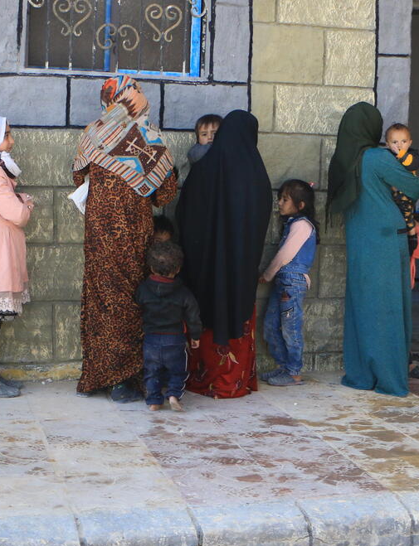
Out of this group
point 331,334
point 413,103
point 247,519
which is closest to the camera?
point 247,519

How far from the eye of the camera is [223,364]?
5291mm

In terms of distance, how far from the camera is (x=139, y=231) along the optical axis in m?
5.07

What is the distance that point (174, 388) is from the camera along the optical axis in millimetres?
4986

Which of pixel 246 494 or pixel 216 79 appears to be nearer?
pixel 246 494

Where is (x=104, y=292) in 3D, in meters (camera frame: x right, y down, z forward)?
(-0.56, 0.11, 5.05)

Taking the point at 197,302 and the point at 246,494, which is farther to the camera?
the point at 197,302

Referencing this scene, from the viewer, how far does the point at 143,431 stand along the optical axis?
14.9 ft

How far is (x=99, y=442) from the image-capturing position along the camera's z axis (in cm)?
434

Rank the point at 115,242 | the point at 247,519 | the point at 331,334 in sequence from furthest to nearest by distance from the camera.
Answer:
1. the point at 331,334
2. the point at 115,242
3. the point at 247,519

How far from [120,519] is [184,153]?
8.98 feet

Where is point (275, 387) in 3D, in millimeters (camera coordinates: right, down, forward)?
(386, 666, 5568)

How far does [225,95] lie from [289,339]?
148 centimetres

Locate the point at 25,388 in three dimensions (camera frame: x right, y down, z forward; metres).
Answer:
(-1.02, 0.65, 5.28)

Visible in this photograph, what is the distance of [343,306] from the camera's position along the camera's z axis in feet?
19.7

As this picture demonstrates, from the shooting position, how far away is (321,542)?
3.47 meters

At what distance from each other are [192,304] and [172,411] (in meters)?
0.57

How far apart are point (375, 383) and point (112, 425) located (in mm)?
1714

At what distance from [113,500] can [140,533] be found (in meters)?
0.29

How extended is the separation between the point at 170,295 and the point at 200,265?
1.34 feet

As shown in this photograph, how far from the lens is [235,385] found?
528cm

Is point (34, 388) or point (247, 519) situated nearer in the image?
point (247, 519)

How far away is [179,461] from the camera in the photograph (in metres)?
4.08
